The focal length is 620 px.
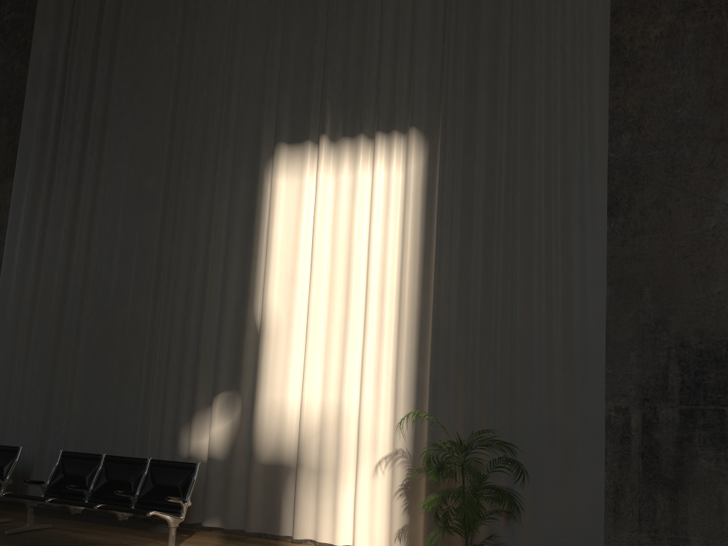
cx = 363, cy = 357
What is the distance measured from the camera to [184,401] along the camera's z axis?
720 cm

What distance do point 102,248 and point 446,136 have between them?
14.9 ft

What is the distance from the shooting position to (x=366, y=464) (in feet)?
20.8

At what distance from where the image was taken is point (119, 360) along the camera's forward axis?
7662 millimetres

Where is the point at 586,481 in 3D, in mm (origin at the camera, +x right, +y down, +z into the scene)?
(1996, 1112, 5595)

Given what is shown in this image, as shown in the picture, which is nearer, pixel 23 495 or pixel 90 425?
pixel 23 495

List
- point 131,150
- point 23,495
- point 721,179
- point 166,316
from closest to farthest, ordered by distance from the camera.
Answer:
point 721,179 < point 23,495 < point 166,316 < point 131,150

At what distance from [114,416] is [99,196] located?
9.47 ft

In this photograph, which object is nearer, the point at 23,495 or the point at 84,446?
the point at 23,495

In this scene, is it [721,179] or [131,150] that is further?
[131,150]

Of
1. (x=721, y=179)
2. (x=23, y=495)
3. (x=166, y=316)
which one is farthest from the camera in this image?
(x=166, y=316)

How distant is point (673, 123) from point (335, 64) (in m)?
3.62

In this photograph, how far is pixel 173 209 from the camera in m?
7.59

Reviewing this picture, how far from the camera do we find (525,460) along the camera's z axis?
5.82 meters

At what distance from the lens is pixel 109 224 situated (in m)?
7.95

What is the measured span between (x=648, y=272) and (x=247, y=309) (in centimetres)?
414

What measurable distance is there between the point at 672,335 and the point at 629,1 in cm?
333

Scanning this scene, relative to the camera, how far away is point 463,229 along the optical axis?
6288 millimetres

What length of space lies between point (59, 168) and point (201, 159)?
228 centimetres

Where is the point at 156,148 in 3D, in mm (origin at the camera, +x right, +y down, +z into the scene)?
(-2597, -2622, 7830)

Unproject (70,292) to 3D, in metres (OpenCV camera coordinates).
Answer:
(-3.83, -0.85, 8.14)

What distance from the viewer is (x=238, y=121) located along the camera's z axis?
24.3ft

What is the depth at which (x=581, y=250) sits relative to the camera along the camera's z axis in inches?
230
